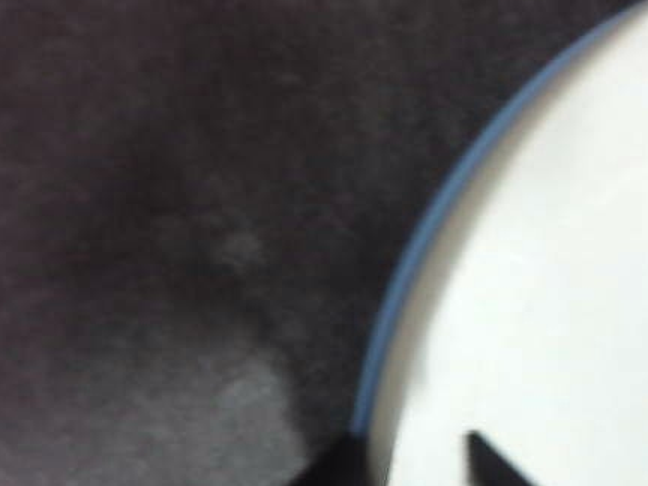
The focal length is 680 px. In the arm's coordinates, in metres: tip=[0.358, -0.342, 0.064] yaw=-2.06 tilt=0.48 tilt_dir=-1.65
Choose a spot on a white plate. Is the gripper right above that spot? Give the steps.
White plate: pixel (644, 302)
Going straight down, the gripper lands at: (350, 394)
Offset right in the picture ≈ 0.076 m
Offset up in the picture ≈ 0.017 m
Picture right, in the arm's axes = (cos(yaw), sin(yaw)) = (cos(-2.06), sin(-2.06)) = (-0.470, -0.883)
Picture up, in the arm's axes = (-sin(yaw), cos(yaw)) = (0.883, -0.470)
Move = offset right × picture right + offset up × picture up = 0.076 × (-0.470, -0.883) + 0.017 × (0.883, -0.470) = (-0.021, -0.075) m
Goal = tip + move = (0.358, -0.342) + (-0.021, -0.075) = (0.337, -0.417) m
Length of the move = √((-0.021)² + (-0.075)²) = 0.078 m
Lined up (within 0.02 m)? 0.078 ≥ 0.02, so no
